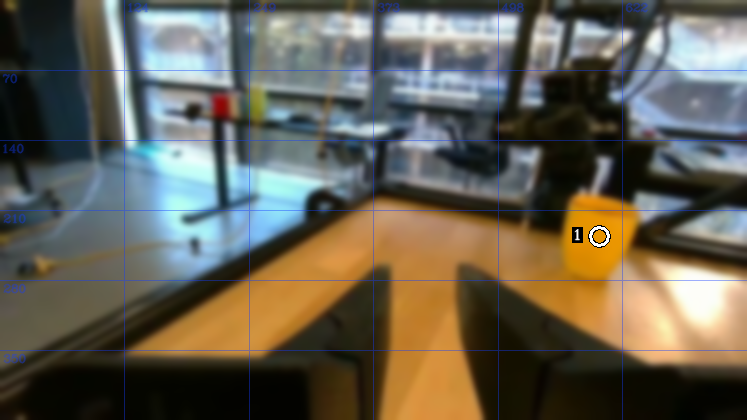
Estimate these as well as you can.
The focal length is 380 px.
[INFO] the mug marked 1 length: 126 millimeters.
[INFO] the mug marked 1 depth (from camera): 502 millimeters.
